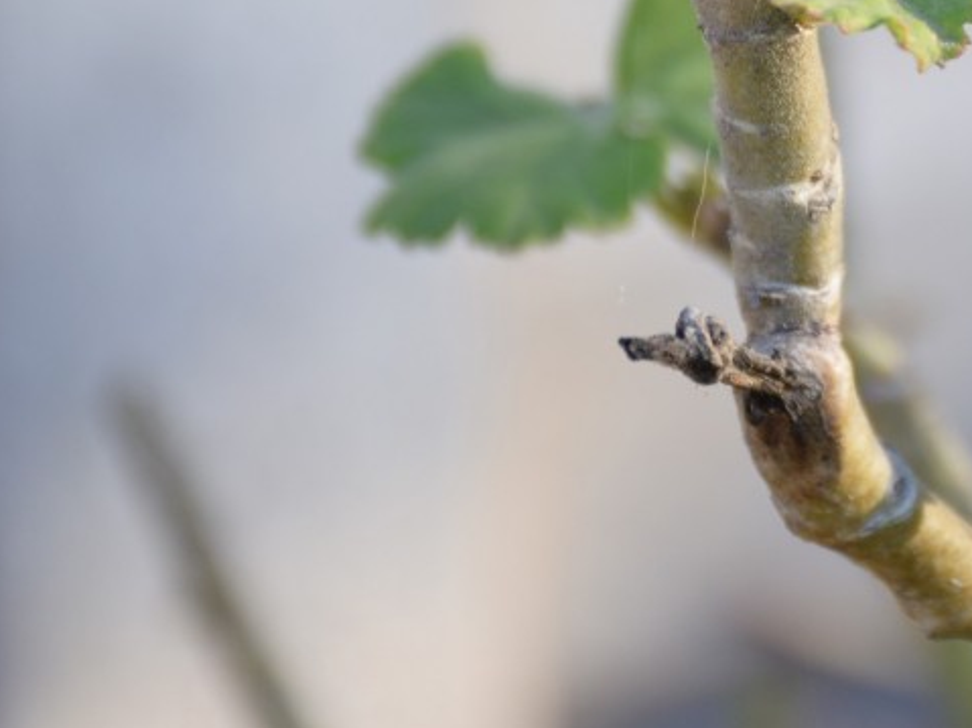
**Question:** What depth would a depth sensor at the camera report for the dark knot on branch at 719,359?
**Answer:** about 0.312 m

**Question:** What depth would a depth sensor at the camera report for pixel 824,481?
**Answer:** about 0.332 m

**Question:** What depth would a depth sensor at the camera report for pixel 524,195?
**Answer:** about 0.405 m

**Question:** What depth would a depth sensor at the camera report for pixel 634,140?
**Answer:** about 0.409 m

